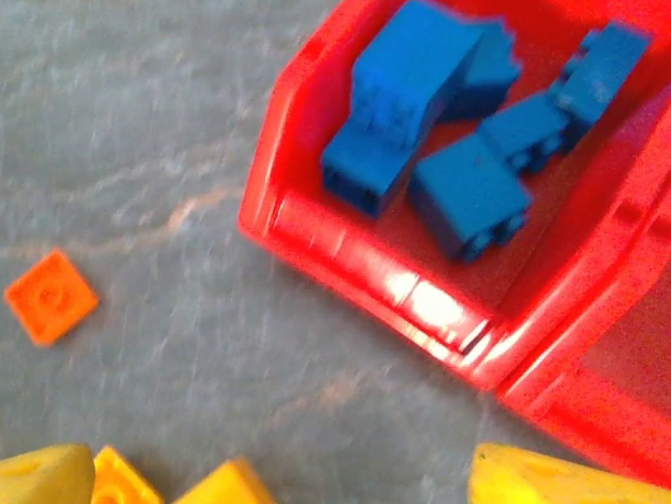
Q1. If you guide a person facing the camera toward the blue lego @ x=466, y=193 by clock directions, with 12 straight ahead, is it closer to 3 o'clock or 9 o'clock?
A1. 9 o'clock

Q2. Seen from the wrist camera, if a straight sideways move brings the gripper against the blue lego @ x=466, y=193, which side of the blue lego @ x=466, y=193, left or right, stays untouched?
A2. right

